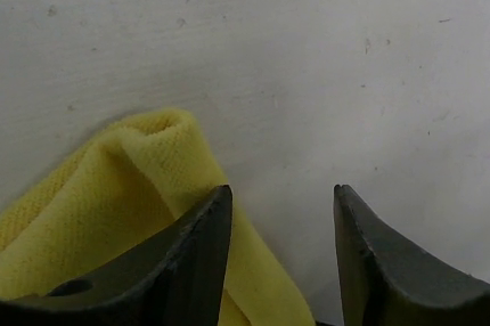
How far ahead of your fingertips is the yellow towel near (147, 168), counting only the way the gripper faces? 0.5 centimeters
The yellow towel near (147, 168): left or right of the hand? Left
